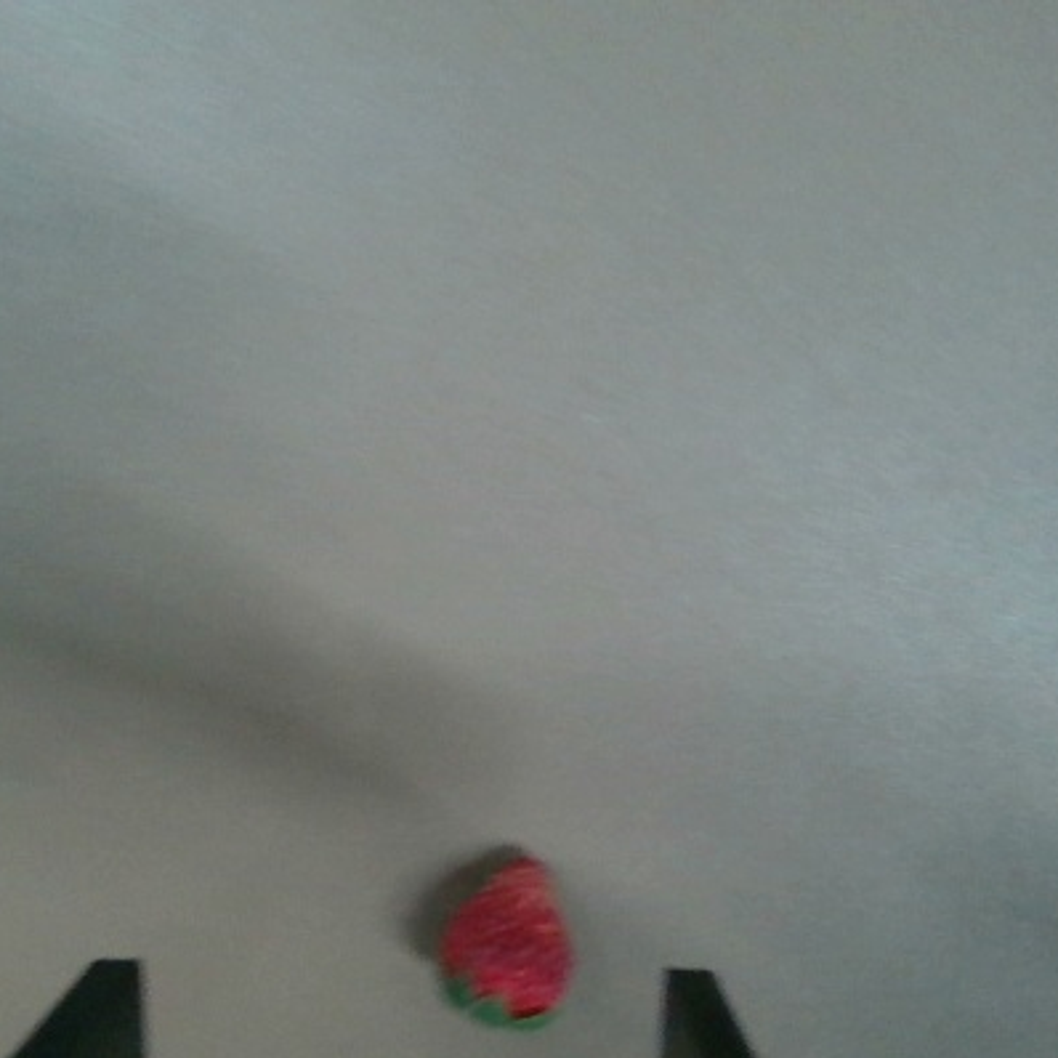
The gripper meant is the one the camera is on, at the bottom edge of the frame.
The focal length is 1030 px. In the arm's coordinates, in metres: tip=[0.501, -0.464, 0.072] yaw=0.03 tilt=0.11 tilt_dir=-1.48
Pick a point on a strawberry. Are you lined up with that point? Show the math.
Strawberry: pixel (503, 942)
Spot straight below the gripper: (421, 849)
Error right in the picture: about 0.018 m
Error up in the picture: about -0.015 m
Picture right, in the arm's axes = (cos(yaw), sin(yaw)) = (cos(0.03), sin(0.03)) = (1.000, 0.030)
Picture up, in the arm's axes = (-sin(yaw), cos(yaw)) = (-0.030, 1.000)
Move = error right * picture right + error up * picture up = 0.018 * (1.000, 0.030) + (-0.015) * (-0.030, 1.000) = (0.018, -0.014) m
Target = tip + move = (0.501, -0.464) + (0.018, -0.014) = (0.519, -0.478) m
Distance to move = sqrt(0.018^2 + (-0.014)^2) = 0.023 m
Lined up (within 0.02 m)? 0.023 >= 0.02, so no
